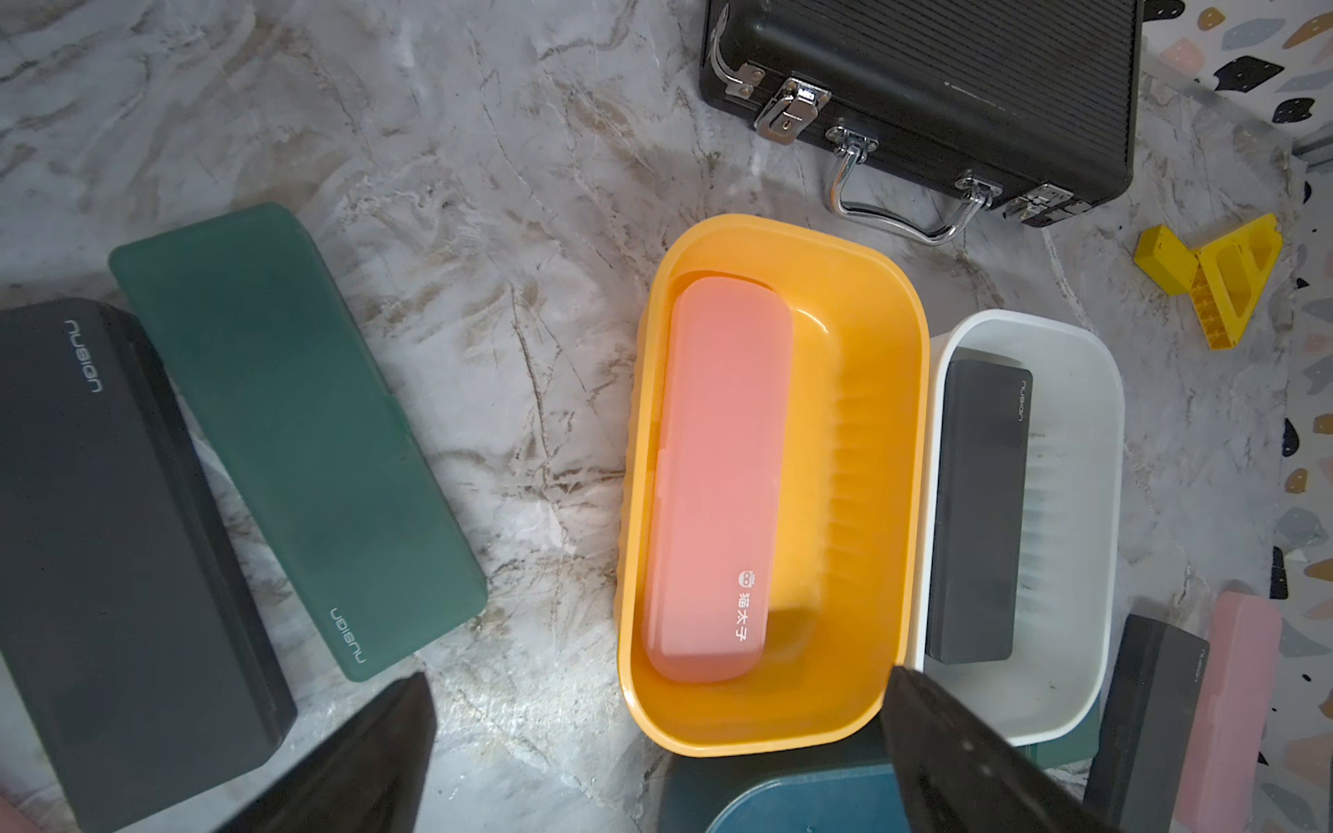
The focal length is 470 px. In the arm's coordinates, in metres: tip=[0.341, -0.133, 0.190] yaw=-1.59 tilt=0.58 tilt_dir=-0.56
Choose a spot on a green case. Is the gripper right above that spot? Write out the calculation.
Green case: pixel (229, 287)
Going straight down, the gripper lands at: (558, 535)
Offset right in the image: about -0.140 m
Offset up in the image: about 0.112 m
Image right, in the arm's axes = (cos(yaw), sin(yaw)) = (cos(-1.59), sin(-1.59)) = (-0.019, -1.000)
Image up, in the arm's axes = (-sin(yaw), cos(yaw)) = (1.000, -0.019)
Move = offset right * image right + offset up * image up = -0.140 * (-0.019, -1.000) + 0.112 * (1.000, -0.019) = (0.115, 0.138) m
Goal = tip + move = (0.341, -0.133) + (0.115, 0.138) = (0.456, 0.005) m
Length of the move = sqrt(0.115^2 + 0.138^2) = 0.180 m
Lined up (within 0.02 m)? 0.180 >= 0.02, so no
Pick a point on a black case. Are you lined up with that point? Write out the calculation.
Black case: pixel (136, 649)
Going straight down, the gripper lands at: (558, 535)
Offset right in the image: about -0.170 m
Offset up in the image: about -0.028 m
Image right, in the arm's axes = (cos(yaw), sin(yaw)) = (cos(-1.59), sin(-1.59)) = (-0.019, -1.000)
Image up, in the arm's axes = (-sin(yaw), cos(yaw)) = (1.000, -0.019)
Move = offset right * image right + offset up * image up = -0.170 * (-0.019, -1.000) + (-0.028) * (1.000, -0.019) = (-0.025, 0.171) m
Goal = tip + move = (0.341, -0.133) + (-0.025, 0.171) = (0.316, 0.038) m
Length of the move = sqrt((-0.025)^2 + 0.171^2) = 0.173 m
Lined up (within 0.02 m)? 0.173 >= 0.02, so no
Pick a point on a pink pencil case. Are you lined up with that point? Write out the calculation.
Pink pencil case: pixel (729, 348)
Going straight down, the gripper lands at: (558, 535)
Offset right in the image: about 0.093 m
Offset up in the image: about 0.100 m
Image right, in the arm's axes = (cos(yaw), sin(yaw)) = (cos(-1.59), sin(-1.59)) = (-0.019, -1.000)
Image up, in the arm's axes = (-sin(yaw), cos(yaw)) = (1.000, -0.019)
Move = offset right * image right + offset up * image up = 0.093 * (-0.019, -1.000) + 0.100 * (1.000, -0.019) = (0.098, -0.095) m
Goal = tip + move = (0.341, -0.133) + (0.098, -0.095) = (0.439, -0.228) m
Length of the move = sqrt(0.098^2 + (-0.095)^2) = 0.136 m
Lined up (within 0.02 m)? 0.136 >= 0.02, so no
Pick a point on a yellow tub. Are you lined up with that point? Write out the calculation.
Yellow tub: pixel (844, 562)
Going straight down, the gripper lands at: (558, 535)
Offset right in the image: about 0.176 m
Offset up in the image: about -0.022 m
Image right, in the arm's axes = (cos(yaw), sin(yaw)) = (cos(-1.59), sin(-1.59)) = (-0.019, -1.000)
Image up, in the arm's axes = (-sin(yaw), cos(yaw)) = (1.000, -0.019)
Move = offset right * image right + offset up * image up = 0.176 * (-0.019, -1.000) + (-0.022) * (1.000, -0.019) = (-0.025, -0.176) m
Goal = tip + move = (0.341, -0.133) + (-0.025, -0.176) = (0.316, -0.309) m
Length of the move = sqrt((-0.025)^2 + (-0.176)^2) = 0.178 m
Lined up (within 0.02 m)? 0.178 >= 0.02, so no
